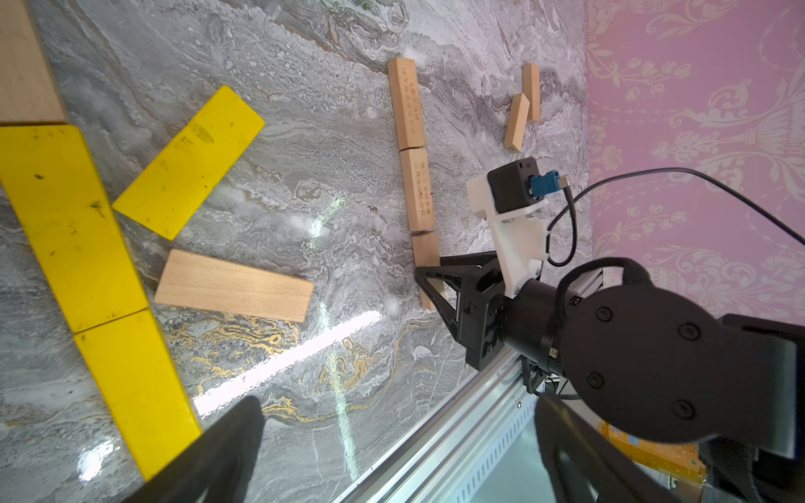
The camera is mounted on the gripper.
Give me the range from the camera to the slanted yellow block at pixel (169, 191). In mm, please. about 157 millimetres
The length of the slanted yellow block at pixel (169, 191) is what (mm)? about 89 millimetres
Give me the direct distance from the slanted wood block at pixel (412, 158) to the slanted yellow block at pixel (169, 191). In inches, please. about 7.4 inches
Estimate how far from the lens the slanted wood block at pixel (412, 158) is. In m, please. about 0.272 metres
